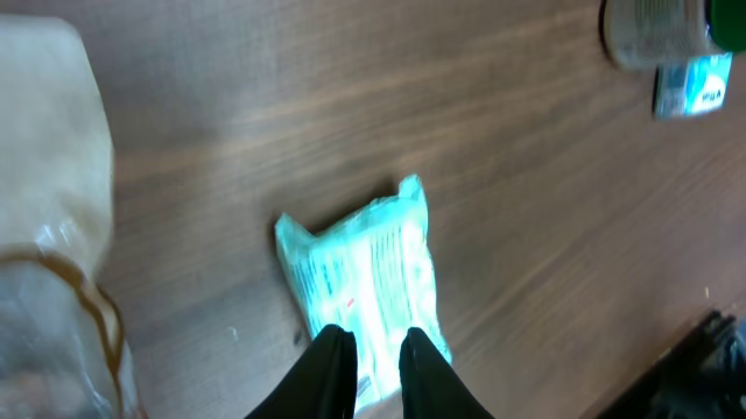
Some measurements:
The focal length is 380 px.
Prompt: To move toward the green lid at 726,23, should the gripper go up or down in the image?
Response: up

Prompt: answer left or right: which way must the green lid at 726,23 move to be horizontally centred in the image?
Response: left

Prompt: Can you tell me whether the bottle at 659,30 is more than 0.39 m from the gripper's fingertips in a straight line? (yes/no)
Response: no

Prompt: fingertips past the green lid at 726,23 after moving the gripper 0.2 m forward? (yes/no)
Response: yes

